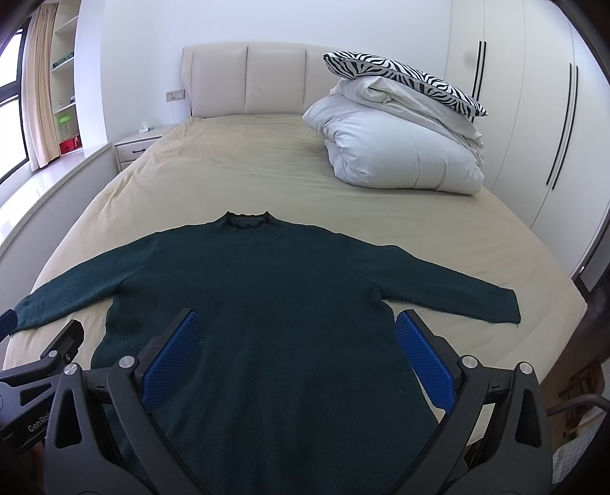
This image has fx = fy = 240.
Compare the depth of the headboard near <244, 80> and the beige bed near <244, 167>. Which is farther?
the headboard
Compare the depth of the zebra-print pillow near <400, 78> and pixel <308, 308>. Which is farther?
the zebra-print pillow near <400, 78>
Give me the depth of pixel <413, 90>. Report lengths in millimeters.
669 mm
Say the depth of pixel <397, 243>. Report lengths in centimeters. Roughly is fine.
52 cm
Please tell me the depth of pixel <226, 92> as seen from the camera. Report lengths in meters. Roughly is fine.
1.56 m
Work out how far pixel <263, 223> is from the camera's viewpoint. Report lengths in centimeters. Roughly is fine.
51 cm
